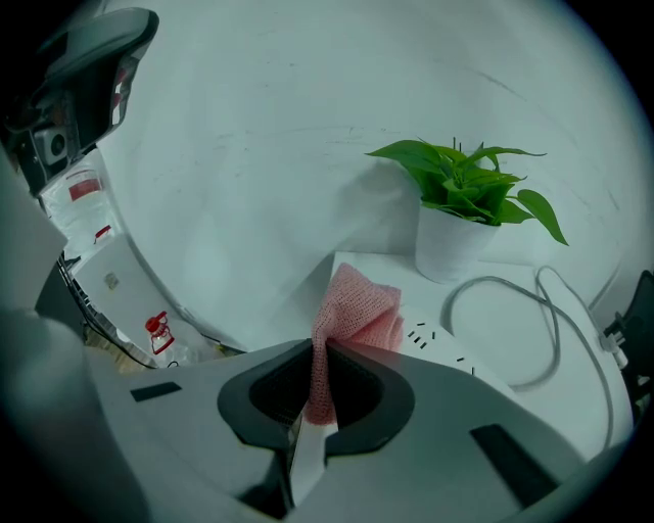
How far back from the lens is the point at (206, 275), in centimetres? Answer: 38.3 cm
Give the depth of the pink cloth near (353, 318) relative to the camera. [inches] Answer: 4.3 in
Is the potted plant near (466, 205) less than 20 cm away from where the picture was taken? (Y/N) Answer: Y
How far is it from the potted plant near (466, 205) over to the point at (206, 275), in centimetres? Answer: 56.1 cm
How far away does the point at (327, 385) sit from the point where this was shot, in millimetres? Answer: 87 mm
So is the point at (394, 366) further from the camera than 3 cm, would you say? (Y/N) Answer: Y
